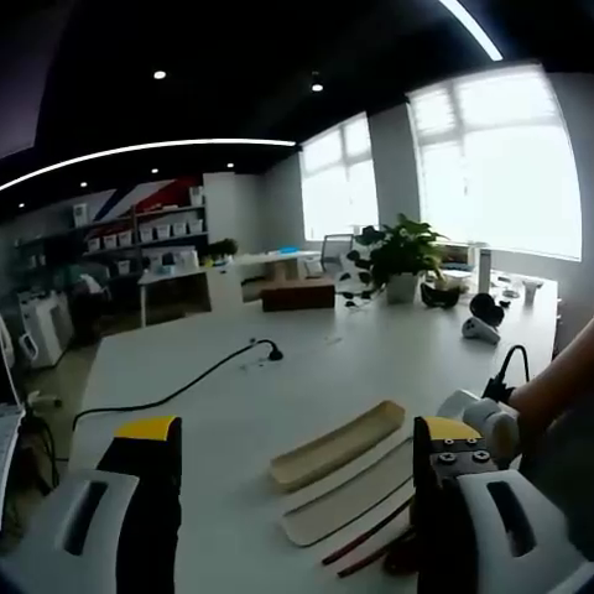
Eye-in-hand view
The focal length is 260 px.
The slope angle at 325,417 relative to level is 0 deg.
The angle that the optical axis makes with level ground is 14 deg.
